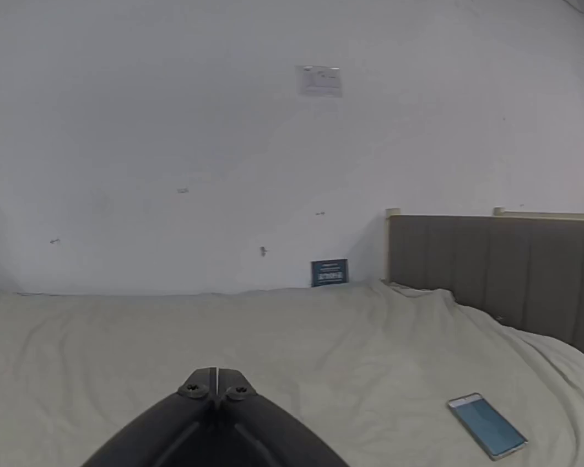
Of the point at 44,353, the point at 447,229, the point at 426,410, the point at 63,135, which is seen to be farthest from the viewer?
the point at 63,135

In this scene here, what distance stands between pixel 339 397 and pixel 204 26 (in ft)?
5.209

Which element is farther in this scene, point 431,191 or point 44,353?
point 431,191

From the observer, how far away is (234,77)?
4.336 ft

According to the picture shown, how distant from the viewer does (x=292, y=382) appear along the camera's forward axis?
577 mm

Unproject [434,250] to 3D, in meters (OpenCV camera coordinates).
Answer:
(0.511, 0.059, 1.061)

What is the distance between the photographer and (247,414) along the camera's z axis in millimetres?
79

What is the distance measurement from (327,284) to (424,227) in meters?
0.497

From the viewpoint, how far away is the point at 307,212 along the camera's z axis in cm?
141.7

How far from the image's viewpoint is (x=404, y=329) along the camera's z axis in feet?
2.616

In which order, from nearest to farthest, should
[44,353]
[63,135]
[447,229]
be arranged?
1. [44,353]
2. [447,229]
3. [63,135]

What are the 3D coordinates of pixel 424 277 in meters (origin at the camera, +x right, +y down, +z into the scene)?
(0.499, 0.158, 1.113)

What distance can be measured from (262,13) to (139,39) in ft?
2.081

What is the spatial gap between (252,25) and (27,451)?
174.3 cm

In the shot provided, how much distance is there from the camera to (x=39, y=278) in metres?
1.146

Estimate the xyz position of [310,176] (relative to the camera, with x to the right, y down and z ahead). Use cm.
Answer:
(8.8, -25.6, 141.4)

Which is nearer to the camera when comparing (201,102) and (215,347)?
(215,347)

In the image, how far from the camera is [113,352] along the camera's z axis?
0.642 metres

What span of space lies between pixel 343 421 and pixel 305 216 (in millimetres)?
1028

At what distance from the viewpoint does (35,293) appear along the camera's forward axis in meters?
1.141

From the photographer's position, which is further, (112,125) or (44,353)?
(112,125)

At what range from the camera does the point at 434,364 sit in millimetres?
613

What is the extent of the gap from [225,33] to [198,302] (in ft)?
4.111
